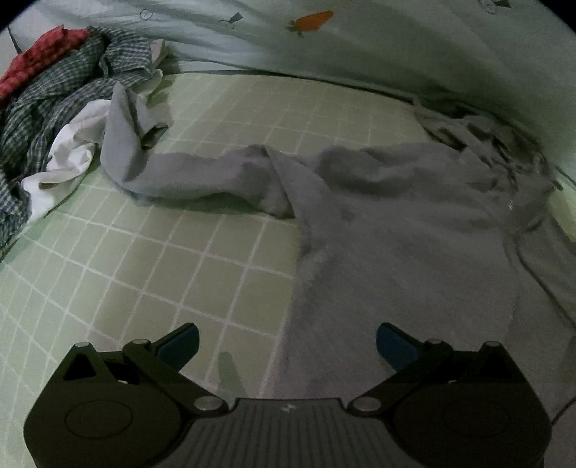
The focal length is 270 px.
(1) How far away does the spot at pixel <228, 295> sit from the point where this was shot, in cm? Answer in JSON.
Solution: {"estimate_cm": 19.0}
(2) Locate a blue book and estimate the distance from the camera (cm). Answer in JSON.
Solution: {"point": null, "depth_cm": null}
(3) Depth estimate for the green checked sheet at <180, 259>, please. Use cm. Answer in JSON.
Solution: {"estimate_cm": 20.3}
